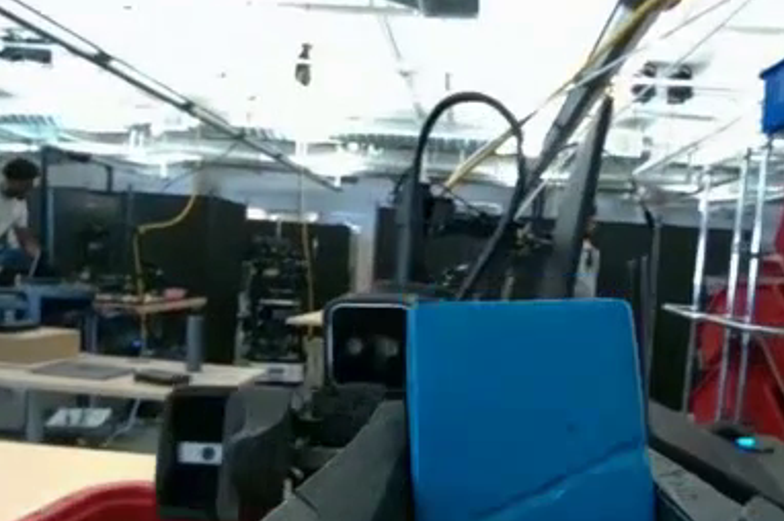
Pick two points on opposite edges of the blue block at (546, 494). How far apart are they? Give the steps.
True size: about 3.0 cm
Edges: (414, 500), (652, 490)
Apparent size = sqrt((652 - 414)^2 + (500 - 490)^2) = 238 px
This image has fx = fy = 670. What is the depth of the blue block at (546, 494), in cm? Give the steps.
Depth = focal length * true size / apparent size = 670 * 3.0 / 238 = 8.4 cm
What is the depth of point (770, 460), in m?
1.260
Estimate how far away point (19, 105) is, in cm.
504.0
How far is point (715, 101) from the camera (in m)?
4.525
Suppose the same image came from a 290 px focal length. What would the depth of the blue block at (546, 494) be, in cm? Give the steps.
Depth = focal length * true size / apparent size = 290 * 3.0 / 238 = 3.7 cm
